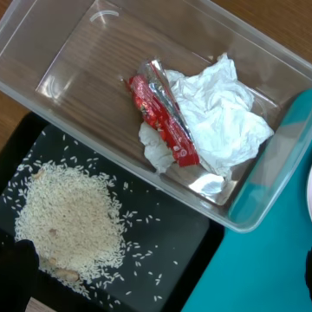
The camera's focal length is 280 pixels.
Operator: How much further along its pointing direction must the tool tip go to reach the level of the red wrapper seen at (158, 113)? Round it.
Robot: 10 inches
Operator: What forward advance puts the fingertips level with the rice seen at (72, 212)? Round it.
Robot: 8 inches
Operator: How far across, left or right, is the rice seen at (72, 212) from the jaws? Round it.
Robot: 5 inches to the left
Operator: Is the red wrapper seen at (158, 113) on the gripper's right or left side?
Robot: left
